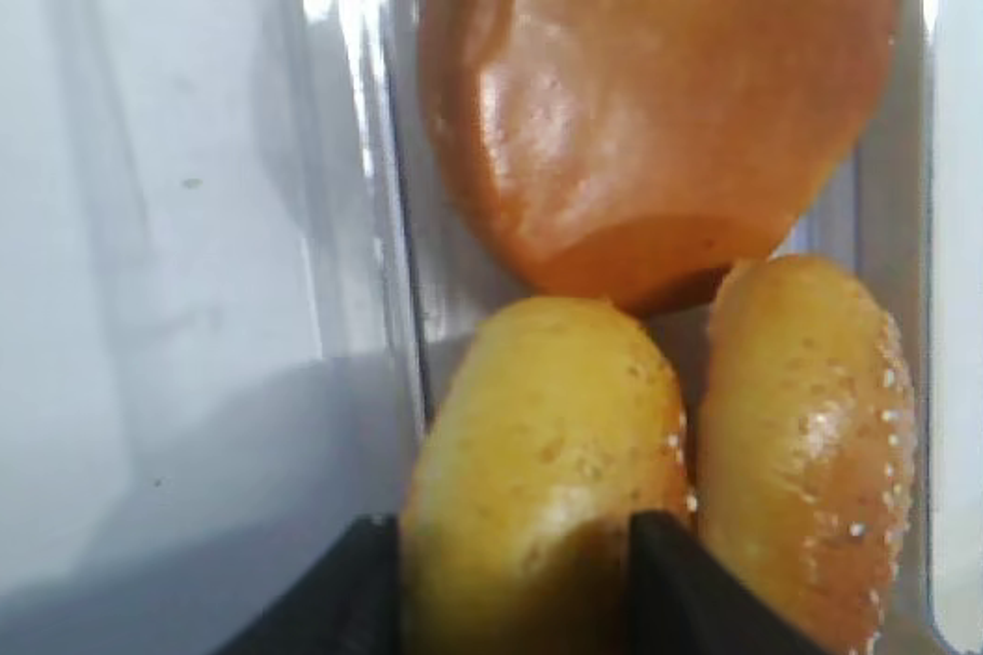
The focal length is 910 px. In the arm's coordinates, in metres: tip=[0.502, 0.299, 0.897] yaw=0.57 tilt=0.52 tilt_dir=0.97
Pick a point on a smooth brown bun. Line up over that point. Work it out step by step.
Smooth brown bun: at (632, 147)
Spot straight below the gripper: (510, 614)
Error right in the image ≈ 0.044 m
Error up in the image ≈ 0.065 m
Image right, in the arm's axes = (cos(yaw), sin(yaw)) = (cos(0.57), sin(0.57)) = (0.842, 0.540)
Image up, in the arm's axes = (-sin(yaw), cos(yaw)) = (-0.540, 0.842)
Move = error right × image right + error up × image up = 0.044 × (0.842, 0.540) + 0.065 × (-0.540, 0.842) = (0.002, 0.078) m
New position = tip + move = (0.502, 0.299) + (0.002, 0.078) = (0.504, 0.377) m
Distance to move = √(0.002² + 0.078²) = 0.078 m
Lined up to begin with (within 0.02 m)? 0.078 ≥ 0.02, so no
